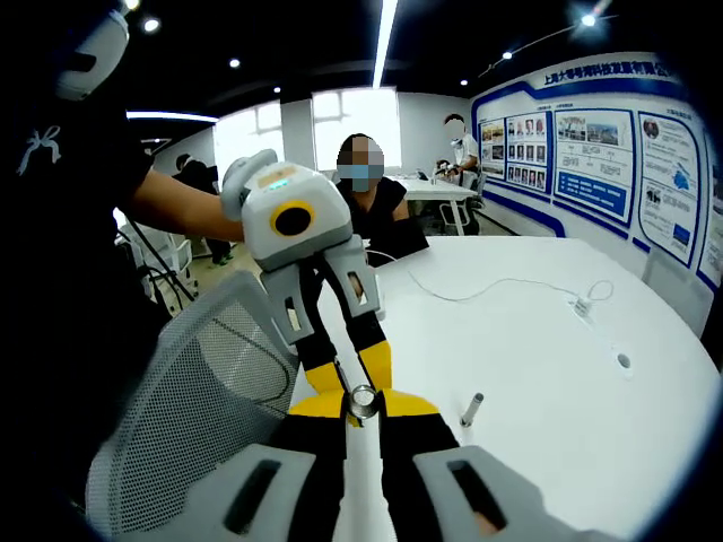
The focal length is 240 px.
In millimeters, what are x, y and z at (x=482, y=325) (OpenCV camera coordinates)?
(215, 84, 396)

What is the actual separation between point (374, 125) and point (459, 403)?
4.686m

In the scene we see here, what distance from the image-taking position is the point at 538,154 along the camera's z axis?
2.087m

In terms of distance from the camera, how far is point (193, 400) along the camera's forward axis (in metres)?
0.199

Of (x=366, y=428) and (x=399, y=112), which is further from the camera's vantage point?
(x=399, y=112)

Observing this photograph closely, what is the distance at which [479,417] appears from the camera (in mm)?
239

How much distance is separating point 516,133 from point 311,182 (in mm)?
3715

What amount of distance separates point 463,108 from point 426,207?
3035 millimetres

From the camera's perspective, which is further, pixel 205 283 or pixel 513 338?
pixel 205 283

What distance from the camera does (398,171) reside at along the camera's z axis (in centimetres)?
418.6

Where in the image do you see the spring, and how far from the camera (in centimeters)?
(362, 398), 11.2 centimeters

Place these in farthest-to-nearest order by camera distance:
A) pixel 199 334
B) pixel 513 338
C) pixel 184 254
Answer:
1. pixel 184 254
2. pixel 513 338
3. pixel 199 334

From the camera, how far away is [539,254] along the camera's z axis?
2.178 feet

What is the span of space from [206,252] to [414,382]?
4034 mm

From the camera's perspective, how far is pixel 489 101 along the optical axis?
276.0cm

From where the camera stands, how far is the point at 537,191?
7.631ft

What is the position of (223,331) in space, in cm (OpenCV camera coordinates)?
(-19.1, 6.9, 27.5)

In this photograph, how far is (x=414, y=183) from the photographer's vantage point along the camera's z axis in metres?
2.654
